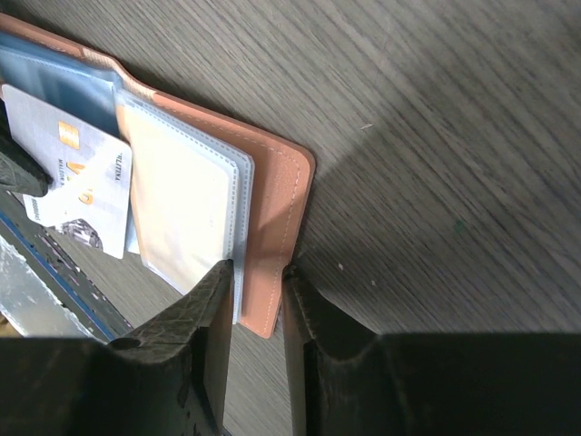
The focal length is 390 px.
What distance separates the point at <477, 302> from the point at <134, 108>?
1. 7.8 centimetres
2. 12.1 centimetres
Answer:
2. 12.1 centimetres
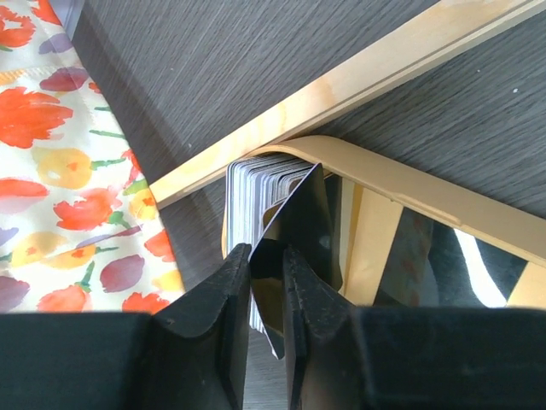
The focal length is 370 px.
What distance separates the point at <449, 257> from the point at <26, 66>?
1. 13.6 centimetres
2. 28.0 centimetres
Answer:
2. 28.0 centimetres
